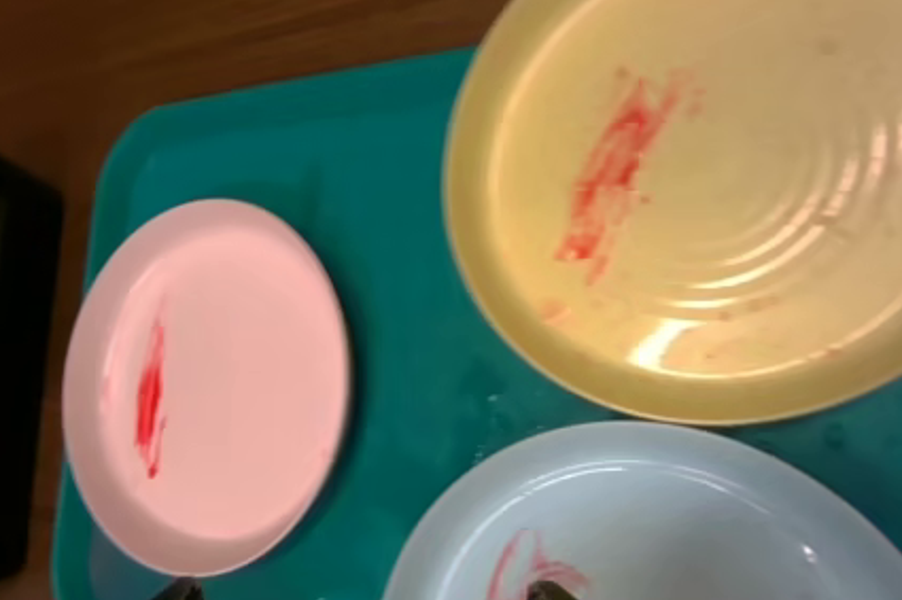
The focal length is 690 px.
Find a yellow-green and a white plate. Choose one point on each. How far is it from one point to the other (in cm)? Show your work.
Yellow-green: pixel (750, 189), depth ≈ 23.7 cm
White plate: pixel (209, 391), depth ≈ 35.8 cm
Gap across the image ≈ 22.6 cm
Depth gap = 35.8 − 23.7 = 12.1 cm
Distance = √(gap across the image² + depth gap²) = √(22.6² + 12.1²) = 25.6 cm
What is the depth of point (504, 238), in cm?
27.6
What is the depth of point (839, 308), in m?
0.221
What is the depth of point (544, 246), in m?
0.271
